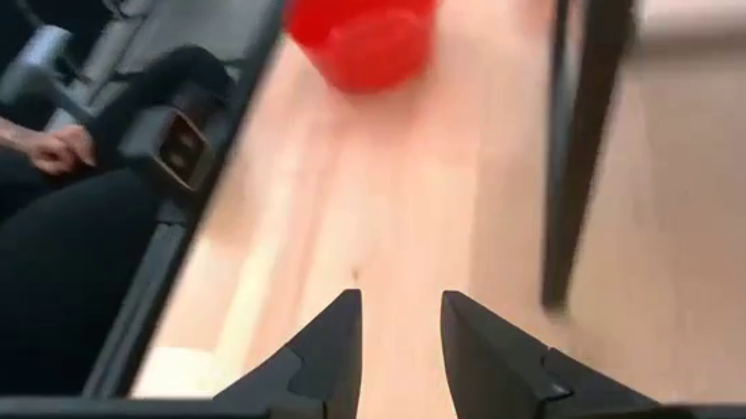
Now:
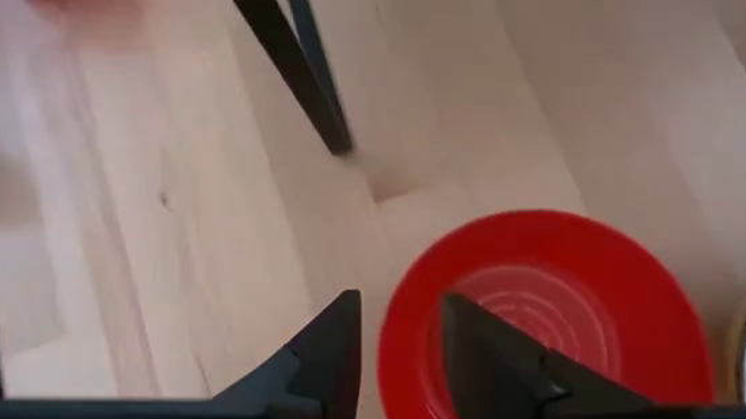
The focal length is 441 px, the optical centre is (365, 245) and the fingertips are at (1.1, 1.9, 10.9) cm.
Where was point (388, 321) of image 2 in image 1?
out of view
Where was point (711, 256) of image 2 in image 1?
out of view
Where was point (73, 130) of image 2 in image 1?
[311, 190]
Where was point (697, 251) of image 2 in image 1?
out of view
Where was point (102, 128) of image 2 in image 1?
[334, 198]
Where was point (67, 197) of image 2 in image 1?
[277, 239]
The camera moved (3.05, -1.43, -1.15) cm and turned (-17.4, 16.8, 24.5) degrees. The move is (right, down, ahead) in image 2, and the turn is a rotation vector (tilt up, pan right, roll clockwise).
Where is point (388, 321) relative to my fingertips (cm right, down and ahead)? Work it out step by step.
In image 1: out of view, so can't triangulate
Estimated depth ~ 18.4 cm
Right of the camera = (x - centre x) * depth / focal length = (388 - 365) * 18.4 / 441 = 1.0 cm
Down from the camera = (y - centre y) * depth / focal length = (321 - 245) * 18.4 / 441 = 3.2 cm
From the fingertips = (right, down, depth) - fingertips = (1.0, 3.2, 18.4) - (1.1, 1.9, 10.9) = (-0.1, 1.3, 7.5) cm
Between the fingers? no
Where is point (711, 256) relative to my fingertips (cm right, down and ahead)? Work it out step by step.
In image 1: out of view, so can't triangulate
Estimated depth ~ 21.0 cm
Right of the camera ~ 16.7 cm
Down from the camera ~ 0.5 cm
From the fingertips = (right, down, depth) - fingertips = (16.7, 0.5, 21.0) - (1.1, 1.9, 10.9) = (15.6, -1.4, 10.1) cm
Between the fingers? no
